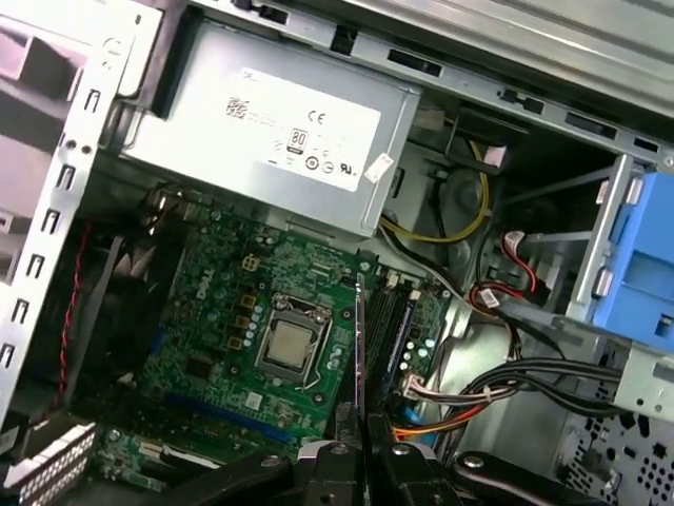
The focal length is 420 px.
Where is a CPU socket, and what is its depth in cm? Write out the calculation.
Position in the image: (298, 327)
Edge pixels: (281, 377), (305, 301)
Span in the image = √((305 − 281)² + (377 − 301)²) = 80 px
Actual span ≈ 6.7 cm
Distance from the camera = focal length × actual span ÷ span in the image = 420 × 6.7 ÷ 80 = 35.2 cm
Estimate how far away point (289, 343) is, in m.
0.346
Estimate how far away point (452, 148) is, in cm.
22.1
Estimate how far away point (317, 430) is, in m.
0.351
